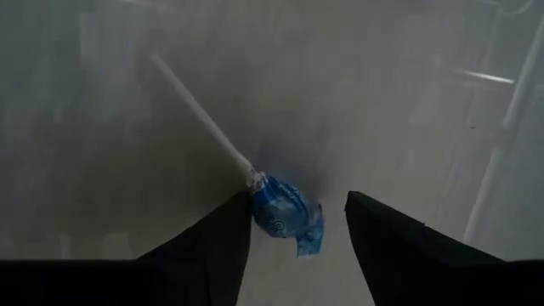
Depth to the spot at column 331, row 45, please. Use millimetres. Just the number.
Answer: 85
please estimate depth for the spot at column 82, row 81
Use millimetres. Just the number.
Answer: 71
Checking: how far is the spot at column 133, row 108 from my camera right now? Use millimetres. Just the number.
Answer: 76
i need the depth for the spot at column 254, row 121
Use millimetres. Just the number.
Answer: 86
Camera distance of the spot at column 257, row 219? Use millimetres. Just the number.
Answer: 95
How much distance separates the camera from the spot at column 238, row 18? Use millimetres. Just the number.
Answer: 76
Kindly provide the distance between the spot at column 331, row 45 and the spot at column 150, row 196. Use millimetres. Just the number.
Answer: 73
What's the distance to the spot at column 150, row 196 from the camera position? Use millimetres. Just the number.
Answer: 87
